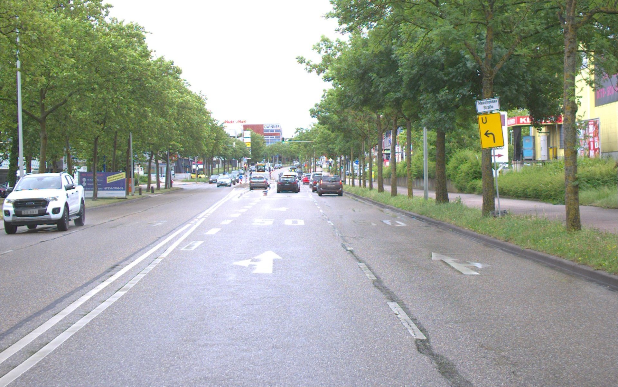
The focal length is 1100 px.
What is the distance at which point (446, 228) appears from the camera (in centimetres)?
3176

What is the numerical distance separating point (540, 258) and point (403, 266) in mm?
3395

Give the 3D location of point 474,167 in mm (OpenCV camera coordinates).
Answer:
(10786, -1405, 71137)

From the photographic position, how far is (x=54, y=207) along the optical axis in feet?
110

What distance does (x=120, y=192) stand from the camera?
78.0 meters

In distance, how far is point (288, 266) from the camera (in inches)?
727

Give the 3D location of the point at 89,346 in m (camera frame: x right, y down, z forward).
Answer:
(-1.94, 1.39, 9.86)

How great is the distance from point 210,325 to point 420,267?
790cm

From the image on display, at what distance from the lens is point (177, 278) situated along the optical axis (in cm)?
1624

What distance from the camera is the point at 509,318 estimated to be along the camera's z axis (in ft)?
39.4

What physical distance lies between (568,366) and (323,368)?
200 cm

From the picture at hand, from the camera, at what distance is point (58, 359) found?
918 centimetres

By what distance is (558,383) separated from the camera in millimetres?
8277

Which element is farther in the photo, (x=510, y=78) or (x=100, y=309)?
(x=510, y=78)

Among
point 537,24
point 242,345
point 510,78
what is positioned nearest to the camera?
point 242,345

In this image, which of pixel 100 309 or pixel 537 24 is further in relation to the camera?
pixel 537 24

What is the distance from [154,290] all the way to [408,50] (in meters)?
24.9

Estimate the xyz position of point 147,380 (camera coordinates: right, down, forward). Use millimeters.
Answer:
(-1196, 1417, 8277)

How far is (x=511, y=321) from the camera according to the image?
11.8m

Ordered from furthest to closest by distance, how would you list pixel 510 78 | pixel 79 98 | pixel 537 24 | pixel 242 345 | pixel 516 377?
pixel 79 98 > pixel 510 78 > pixel 537 24 > pixel 242 345 > pixel 516 377

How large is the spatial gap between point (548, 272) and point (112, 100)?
1827 inches

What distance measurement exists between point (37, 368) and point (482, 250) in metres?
15.6

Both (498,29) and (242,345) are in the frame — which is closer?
(242,345)
